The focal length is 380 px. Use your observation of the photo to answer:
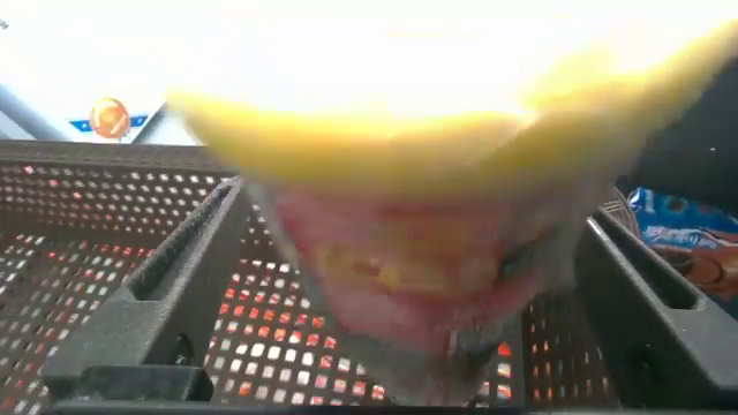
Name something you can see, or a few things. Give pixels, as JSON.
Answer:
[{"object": "can", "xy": [404, 231]}]

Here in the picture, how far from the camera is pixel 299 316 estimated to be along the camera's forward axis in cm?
25.4

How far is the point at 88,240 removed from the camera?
0.31 metres

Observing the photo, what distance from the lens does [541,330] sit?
0.20 metres

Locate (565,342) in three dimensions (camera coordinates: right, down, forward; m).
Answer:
(0.094, 0.063, 0.179)

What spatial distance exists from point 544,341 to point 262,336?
0.17 meters

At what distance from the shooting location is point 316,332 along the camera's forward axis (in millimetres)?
247

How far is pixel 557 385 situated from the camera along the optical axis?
0.18m

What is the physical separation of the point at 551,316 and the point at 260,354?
0.18 meters

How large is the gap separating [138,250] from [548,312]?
0.30 metres

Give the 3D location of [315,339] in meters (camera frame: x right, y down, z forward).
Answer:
(-0.035, 0.083, 0.245)

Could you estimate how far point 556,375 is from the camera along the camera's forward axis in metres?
0.18

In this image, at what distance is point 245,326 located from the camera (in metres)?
0.26

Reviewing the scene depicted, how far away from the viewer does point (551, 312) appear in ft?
0.65

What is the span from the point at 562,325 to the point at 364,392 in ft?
0.38
